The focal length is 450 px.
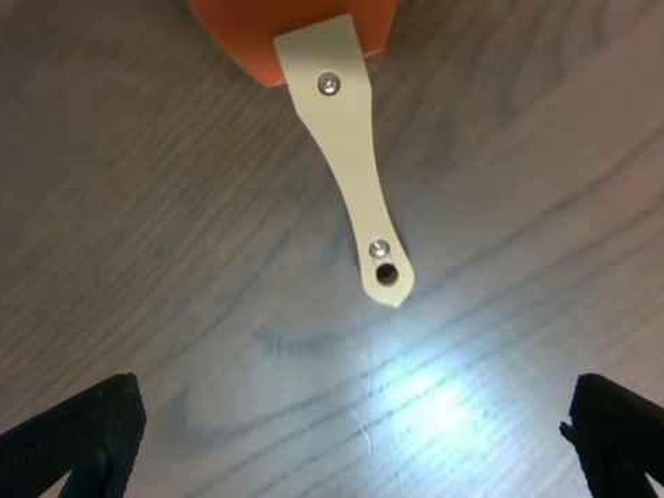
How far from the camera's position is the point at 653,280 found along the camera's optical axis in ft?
0.73

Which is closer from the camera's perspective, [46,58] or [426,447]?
[46,58]

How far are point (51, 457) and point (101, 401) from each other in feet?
0.04

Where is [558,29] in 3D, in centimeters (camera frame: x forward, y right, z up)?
(19.4, 10.1, 9.8)

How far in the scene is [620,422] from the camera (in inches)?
3.00

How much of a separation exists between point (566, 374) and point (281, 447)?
6.30 inches

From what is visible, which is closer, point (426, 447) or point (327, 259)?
point (327, 259)

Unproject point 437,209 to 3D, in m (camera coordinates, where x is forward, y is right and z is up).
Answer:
(0.215, 0.051, 0.019)

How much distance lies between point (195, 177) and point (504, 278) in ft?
0.52

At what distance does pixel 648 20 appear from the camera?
192 millimetres

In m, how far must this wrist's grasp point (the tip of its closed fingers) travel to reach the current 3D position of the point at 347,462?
0.18

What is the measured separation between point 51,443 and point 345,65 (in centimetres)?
16.3

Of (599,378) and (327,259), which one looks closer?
(599,378)

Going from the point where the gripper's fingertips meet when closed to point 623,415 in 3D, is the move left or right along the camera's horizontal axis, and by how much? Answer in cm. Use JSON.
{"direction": "right", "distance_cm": 4.7}

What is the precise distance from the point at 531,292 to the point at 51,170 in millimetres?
240

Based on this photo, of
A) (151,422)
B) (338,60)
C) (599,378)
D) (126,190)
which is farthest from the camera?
(151,422)

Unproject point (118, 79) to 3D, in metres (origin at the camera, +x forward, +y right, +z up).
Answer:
(0.203, -0.095, 0.076)

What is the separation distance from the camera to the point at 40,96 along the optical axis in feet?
0.68

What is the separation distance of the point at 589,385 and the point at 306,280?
0.499 feet

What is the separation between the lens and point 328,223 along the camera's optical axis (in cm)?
21.7

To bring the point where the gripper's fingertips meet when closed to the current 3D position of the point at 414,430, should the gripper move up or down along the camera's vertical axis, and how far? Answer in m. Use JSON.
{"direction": "down", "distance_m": 0.065}

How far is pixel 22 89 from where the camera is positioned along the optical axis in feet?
0.67

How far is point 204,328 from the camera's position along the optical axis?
232 mm

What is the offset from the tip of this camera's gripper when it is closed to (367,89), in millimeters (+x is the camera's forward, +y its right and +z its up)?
(92, 11, 101)

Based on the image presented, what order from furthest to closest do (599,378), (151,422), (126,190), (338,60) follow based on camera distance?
(151,422), (126,190), (338,60), (599,378)

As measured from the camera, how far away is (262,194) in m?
0.21

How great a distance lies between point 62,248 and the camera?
223 millimetres
